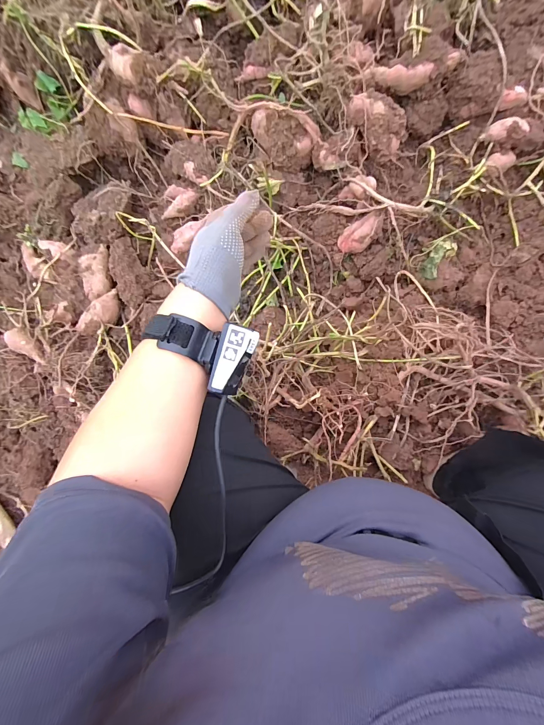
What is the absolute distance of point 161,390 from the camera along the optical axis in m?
0.272

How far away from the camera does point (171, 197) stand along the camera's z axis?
70.3 centimetres

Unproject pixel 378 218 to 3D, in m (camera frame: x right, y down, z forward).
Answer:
(0.225, -0.304, 0.641)

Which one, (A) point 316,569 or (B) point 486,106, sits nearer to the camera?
(A) point 316,569

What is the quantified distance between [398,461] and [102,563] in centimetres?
59.9

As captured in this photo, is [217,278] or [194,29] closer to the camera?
[217,278]

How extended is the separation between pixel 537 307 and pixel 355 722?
0.789 m

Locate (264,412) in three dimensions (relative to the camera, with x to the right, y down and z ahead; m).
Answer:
(-0.017, 0.116, 0.702)

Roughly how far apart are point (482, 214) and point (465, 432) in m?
0.502

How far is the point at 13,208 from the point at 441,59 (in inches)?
44.44

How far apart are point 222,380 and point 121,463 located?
0.109 m

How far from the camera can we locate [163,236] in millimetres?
698

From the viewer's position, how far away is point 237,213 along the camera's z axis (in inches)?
12.47

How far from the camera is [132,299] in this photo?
2.187 ft

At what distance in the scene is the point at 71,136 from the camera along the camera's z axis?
0.685 metres

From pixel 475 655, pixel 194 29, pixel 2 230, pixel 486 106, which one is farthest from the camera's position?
pixel 2 230

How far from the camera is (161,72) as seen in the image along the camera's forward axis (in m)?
0.591

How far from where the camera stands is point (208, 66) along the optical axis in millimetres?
621

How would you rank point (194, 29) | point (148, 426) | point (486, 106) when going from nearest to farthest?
1. point (148, 426)
2. point (486, 106)
3. point (194, 29)

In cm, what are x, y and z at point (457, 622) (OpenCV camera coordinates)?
(9.9, 13.9, 16.2)

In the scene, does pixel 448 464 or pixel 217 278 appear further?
pixel 448 464

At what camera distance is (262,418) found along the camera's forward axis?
2.310 ft

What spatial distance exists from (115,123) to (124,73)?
0.287 feet
